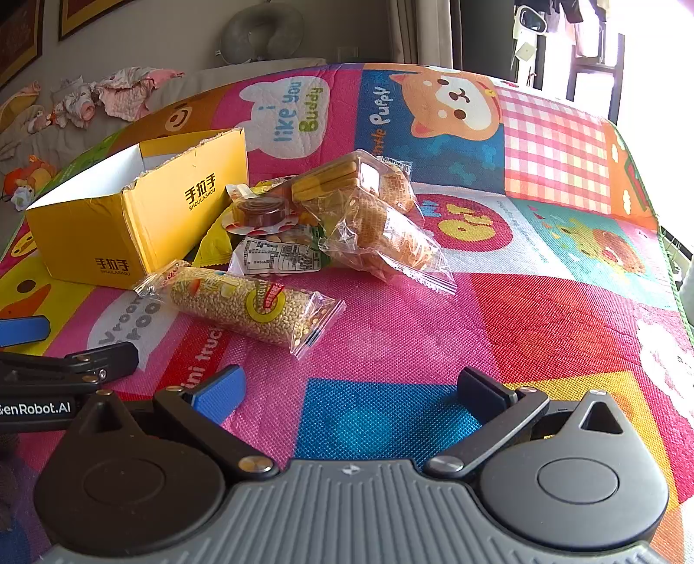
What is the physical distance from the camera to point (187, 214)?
232mm

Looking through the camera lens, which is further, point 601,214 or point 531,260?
point 601,214

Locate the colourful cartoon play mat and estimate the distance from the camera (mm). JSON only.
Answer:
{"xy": [434, 339], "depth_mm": 177}

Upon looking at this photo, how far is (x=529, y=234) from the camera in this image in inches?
11.24

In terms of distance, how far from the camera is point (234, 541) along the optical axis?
0.04 metres

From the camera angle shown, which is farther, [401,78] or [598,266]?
[401,78]

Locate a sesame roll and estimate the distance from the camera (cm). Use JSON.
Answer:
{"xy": [243, 304], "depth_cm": 16.7}

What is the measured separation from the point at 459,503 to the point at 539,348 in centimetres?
15.2

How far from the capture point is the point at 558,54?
6.027 ft

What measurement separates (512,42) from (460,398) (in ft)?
3.72

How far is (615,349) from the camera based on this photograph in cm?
16.0

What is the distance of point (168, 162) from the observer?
19.5cm

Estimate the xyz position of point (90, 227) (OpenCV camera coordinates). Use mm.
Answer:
(-185, -47, 170)

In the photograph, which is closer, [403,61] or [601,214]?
[601,214]

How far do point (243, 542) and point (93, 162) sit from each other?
1.928 ft

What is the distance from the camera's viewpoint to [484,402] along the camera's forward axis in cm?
10.6

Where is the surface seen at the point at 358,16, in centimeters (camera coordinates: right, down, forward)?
(2.6, -99.7, 84.8)

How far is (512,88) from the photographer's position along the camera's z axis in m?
0.38

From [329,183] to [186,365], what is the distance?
162 millimetres

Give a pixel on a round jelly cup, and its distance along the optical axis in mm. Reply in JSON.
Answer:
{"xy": [260, 211], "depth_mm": 225}
